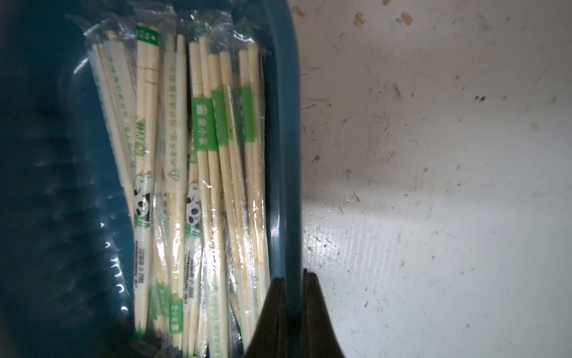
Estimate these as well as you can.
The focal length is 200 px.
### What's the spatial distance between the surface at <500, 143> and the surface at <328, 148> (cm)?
Roughly 10.8 cm

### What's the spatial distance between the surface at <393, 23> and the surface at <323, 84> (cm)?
Roughly 4.9 cm

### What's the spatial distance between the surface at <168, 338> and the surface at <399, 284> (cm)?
Roughly 17.4 cm

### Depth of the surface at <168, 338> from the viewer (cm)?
Roughly 14.7 cm

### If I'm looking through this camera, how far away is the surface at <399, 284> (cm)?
Roughly 14.8 cm

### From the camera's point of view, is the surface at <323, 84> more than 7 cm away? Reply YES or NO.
YES

